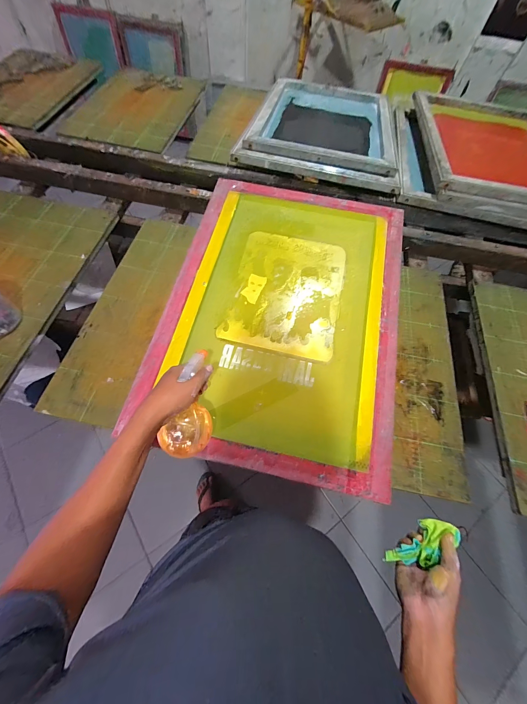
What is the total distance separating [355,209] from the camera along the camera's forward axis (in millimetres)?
725

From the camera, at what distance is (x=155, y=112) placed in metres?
1.03

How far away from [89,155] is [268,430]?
1010 millimetres

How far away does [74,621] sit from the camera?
0.29 metres

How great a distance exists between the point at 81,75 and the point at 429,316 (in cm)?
166.4

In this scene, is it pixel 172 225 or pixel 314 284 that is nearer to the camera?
pixel 314 284

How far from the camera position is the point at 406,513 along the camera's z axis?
3.980 feet

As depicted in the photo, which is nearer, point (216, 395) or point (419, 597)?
point (419, 597)

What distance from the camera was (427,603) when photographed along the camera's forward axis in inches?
13.87

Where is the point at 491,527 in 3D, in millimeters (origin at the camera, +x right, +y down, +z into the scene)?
(1024, 785, 1200)

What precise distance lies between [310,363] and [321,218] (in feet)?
1.32

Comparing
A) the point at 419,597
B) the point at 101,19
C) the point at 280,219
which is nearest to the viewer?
the point at 419,597

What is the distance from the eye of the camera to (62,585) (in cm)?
28.0

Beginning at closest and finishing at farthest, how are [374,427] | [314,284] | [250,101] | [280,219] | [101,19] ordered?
[374,427], [314,284], [280,219], [250,101], [101,19]

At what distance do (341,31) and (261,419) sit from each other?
8.688 feet

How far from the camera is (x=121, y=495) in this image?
341 mm

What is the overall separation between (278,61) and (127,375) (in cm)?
261.6

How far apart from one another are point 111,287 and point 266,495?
3.787 feet

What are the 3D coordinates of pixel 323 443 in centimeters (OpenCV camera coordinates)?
(11.4, 17.4, 51.0)

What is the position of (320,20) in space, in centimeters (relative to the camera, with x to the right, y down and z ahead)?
(36.8, -214.0, 173.0)

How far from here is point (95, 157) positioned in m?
0.84

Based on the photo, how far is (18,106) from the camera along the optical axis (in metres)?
0.96

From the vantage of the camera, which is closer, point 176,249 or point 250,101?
point 176,249
